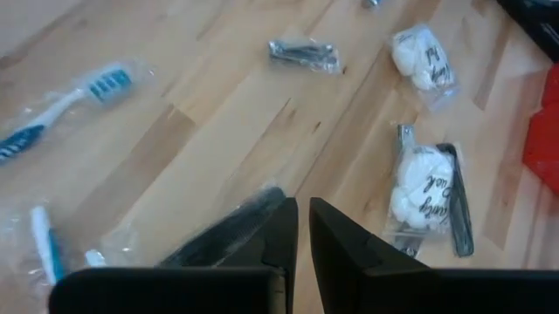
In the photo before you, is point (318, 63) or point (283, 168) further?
point (318, 63)

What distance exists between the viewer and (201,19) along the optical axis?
253mm

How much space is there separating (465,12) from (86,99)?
48.9cm

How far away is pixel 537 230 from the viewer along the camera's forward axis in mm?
363

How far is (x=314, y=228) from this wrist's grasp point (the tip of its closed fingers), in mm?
17

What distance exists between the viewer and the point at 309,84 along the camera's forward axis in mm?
281

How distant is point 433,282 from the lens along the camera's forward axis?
3.6 centimetres

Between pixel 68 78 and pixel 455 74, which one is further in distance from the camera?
pixel 455 74

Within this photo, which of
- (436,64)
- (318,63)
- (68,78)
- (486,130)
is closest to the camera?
(68,78)

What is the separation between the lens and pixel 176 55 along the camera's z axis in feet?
0.78

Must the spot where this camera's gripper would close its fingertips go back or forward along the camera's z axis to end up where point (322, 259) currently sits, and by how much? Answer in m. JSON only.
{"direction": "back", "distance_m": 0.025}

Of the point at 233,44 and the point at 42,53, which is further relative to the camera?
the point at 233,44

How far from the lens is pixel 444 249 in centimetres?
29.8

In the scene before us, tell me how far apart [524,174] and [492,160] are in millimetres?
64

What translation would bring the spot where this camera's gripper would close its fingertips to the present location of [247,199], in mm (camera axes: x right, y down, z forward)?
(-38, 14, 124)

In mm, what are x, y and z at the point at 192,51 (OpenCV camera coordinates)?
(-77, -93, 243)

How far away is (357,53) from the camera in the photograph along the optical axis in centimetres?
31.4

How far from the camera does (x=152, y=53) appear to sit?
230 mm

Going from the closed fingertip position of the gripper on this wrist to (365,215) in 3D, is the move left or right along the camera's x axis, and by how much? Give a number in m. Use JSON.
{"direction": "right", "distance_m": 0.071}

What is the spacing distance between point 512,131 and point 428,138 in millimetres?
164

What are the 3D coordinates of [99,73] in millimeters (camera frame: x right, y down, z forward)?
(-137, -65, 211)

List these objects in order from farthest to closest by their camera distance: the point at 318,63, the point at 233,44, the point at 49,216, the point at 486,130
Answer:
the point at 486,130
the point at 318,63
the point at 233,44
the point at 49,216

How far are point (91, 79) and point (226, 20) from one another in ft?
0.42

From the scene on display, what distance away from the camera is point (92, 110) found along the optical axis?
0.671ft

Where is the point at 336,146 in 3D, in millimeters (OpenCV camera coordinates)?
(54, -12, 277)

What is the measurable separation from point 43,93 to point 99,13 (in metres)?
0.08

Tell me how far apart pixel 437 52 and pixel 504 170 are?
0.591 feet
